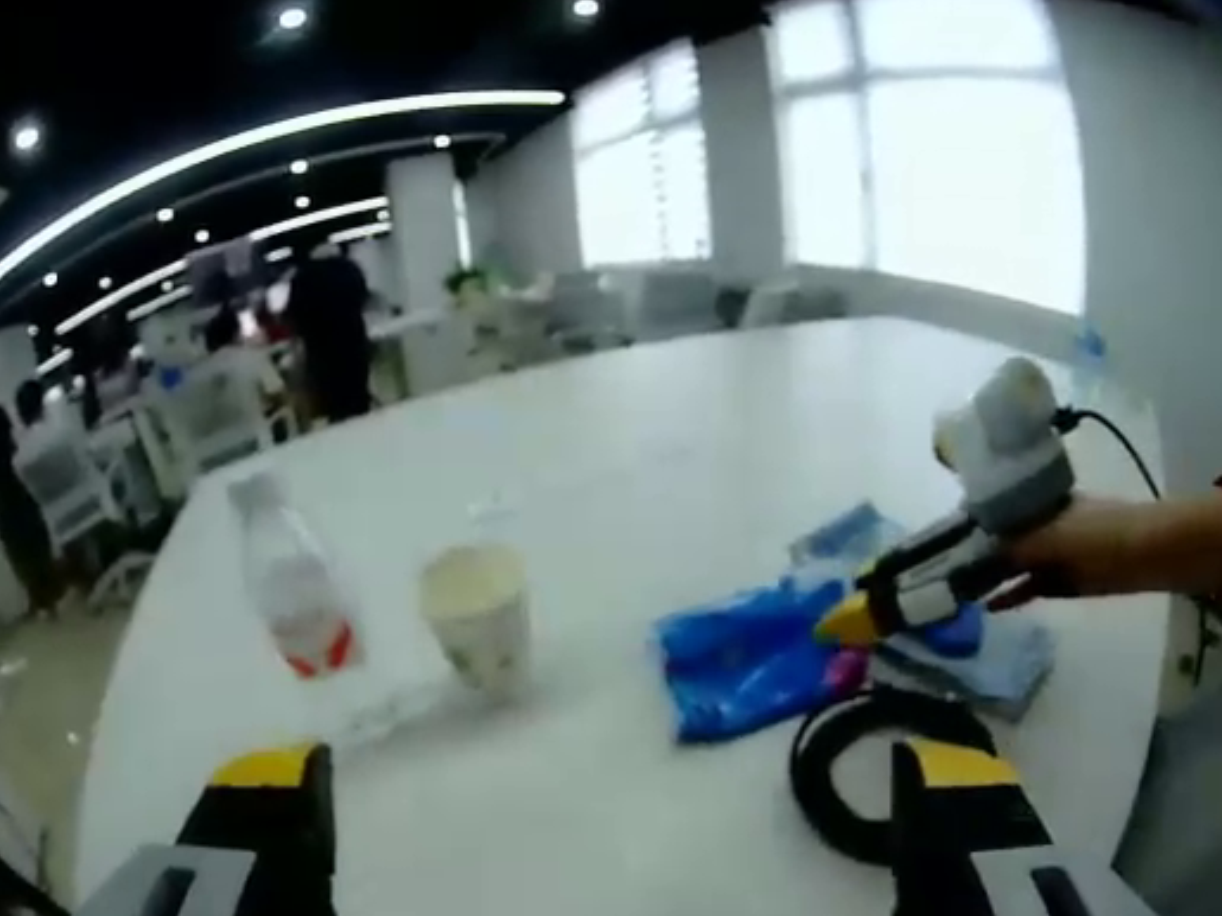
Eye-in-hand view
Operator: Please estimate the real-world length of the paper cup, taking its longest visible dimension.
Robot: 8.5 cm
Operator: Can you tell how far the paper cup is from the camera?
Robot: 28.9 cm
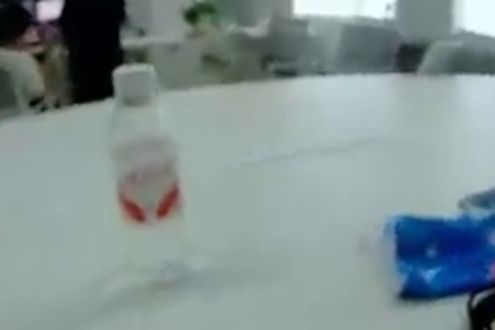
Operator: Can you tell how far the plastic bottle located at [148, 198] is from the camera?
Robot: 28.9 cm
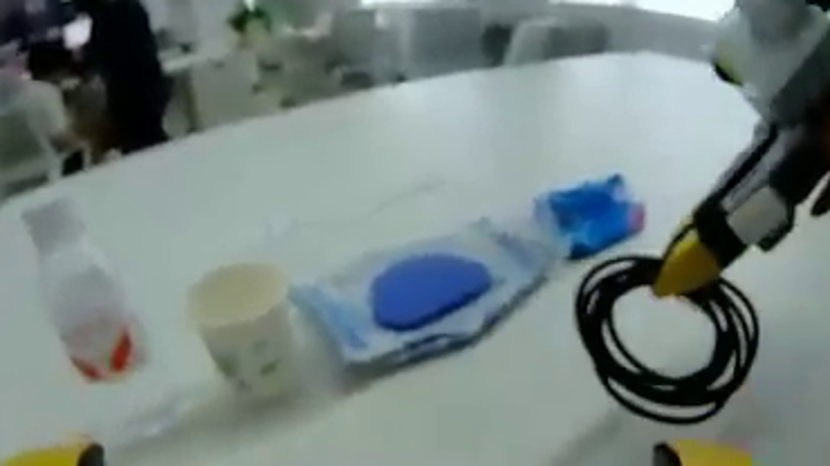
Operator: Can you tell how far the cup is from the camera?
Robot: 30.5 cm
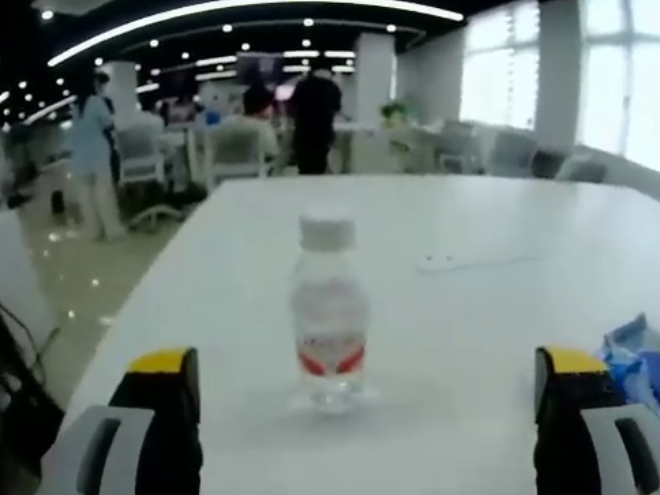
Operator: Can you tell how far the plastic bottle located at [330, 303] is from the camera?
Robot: 16.2 cm
